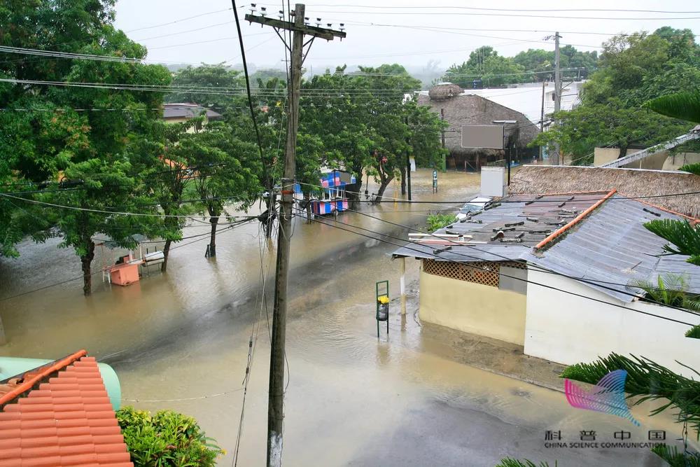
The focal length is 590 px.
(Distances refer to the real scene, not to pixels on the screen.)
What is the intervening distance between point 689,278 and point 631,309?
1.62 meters

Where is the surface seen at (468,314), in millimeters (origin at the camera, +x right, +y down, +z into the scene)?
(2825, 1917, 14141)

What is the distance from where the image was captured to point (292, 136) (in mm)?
7766

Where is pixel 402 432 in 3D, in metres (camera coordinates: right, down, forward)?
(0.92, 3.51, 10.48)

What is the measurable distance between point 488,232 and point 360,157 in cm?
1096

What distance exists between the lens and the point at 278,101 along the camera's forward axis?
23.6 meters

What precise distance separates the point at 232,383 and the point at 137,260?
27.7 feet

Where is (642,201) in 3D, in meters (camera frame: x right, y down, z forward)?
(9.28, -1.02, 18.81)

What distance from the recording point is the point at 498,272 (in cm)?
1330

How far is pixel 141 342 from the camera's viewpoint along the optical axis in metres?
14.6

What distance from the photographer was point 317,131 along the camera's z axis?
25.1 meters

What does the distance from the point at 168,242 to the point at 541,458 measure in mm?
13481

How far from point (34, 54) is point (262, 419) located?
35.8ft

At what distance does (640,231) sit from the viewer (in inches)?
611

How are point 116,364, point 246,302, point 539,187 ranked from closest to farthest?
point 116,364 → point 246,302 → point 539,187

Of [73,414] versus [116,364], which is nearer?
[73,414]

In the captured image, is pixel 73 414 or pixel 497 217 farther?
pixel 497 217

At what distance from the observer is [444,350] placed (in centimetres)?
1354

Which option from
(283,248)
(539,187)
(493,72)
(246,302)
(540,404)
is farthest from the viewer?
(493,72)

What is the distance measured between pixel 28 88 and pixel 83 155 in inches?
84.0

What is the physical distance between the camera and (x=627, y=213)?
56.5 feet

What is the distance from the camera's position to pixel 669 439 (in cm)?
1002
